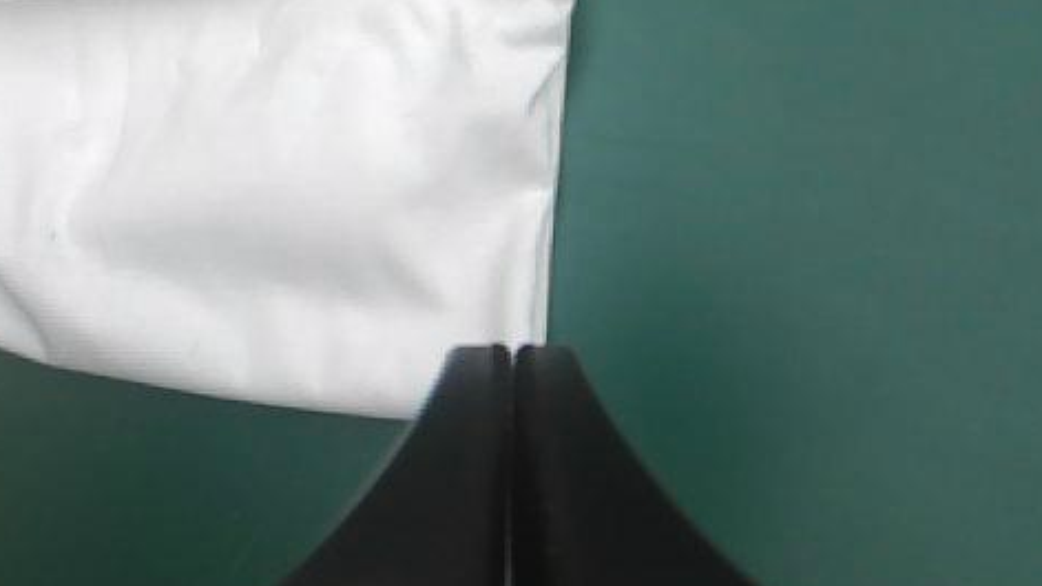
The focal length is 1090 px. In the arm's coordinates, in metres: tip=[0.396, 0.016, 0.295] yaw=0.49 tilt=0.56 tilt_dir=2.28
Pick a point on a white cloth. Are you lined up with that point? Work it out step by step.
White cloth: at (178, 67)
Going straight down, the gripper lands at: (591, 375)
Offset right in the image ≈ -0.133 m
Offset up in the image ≈ 0.095 m
Image right, in the arm's axes = (cos(yaw), sin(yaw)) = (cos(0.49), sin(0.49)) = (0.882, 0.471)
Image up, in the arm's axes = (-sin(yaw), cos(yaw)) = (-0.471, 0.882)
Move = offset right * image right + offset up * image up = -0.133 * (0.882, 0.471) + 0.095 * (-0.471, 0.882) = (-0.162, 0.021) m
Target = tip + move = (0.396, 0.016) + (-0.162, 0.021) = (0.234, 0.037) m
Distance to move = sqrt((-0.162)^2 + 0.021^2) = 0.163 m
Lined up (within 0.02 m)? 0.163 >= 0.02, so no
